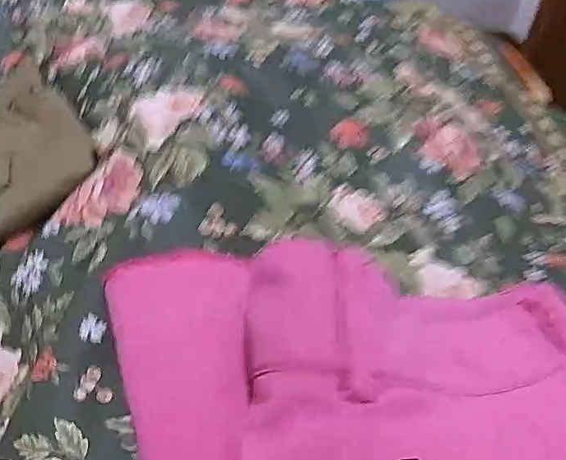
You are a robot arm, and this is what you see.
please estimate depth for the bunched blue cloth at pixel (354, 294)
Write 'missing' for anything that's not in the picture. missing
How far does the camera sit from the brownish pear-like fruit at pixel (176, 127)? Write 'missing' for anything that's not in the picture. missing
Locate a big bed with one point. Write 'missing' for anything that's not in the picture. (285, 73)
